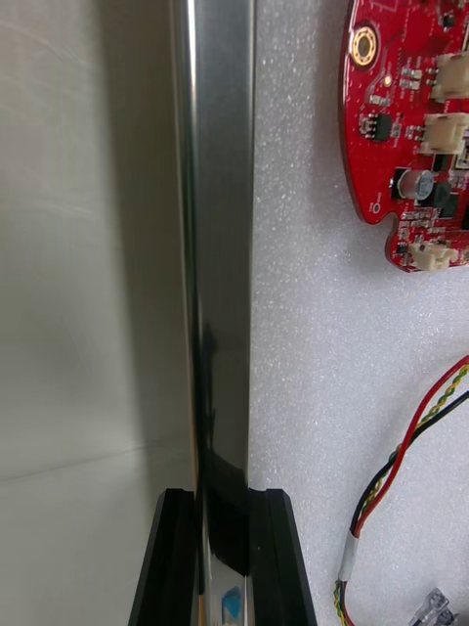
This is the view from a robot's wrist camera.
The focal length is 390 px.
Q: depth from camera for the circuit board at (405,138)
Give it in cm. A rough figure will do. Digits only.
A: 11
Q: How do the spot at (90,516) and the spot at (444,290) compare, which is closer to the camera?
A: spot at (90,516)
Q: Please identify which of the spot at (123,558) and the spot at (79,326) is nearest the camera.
A: spot at (79,326)
Q: Looking at this photo, what's the depth of the spot at (31,322), in cm? A rough figure will do. Digits only.
A: 9
Q: camera to the spot at (73,431) distance pls
Give it in cm. A rough figure will do. Digits only.
A: 10
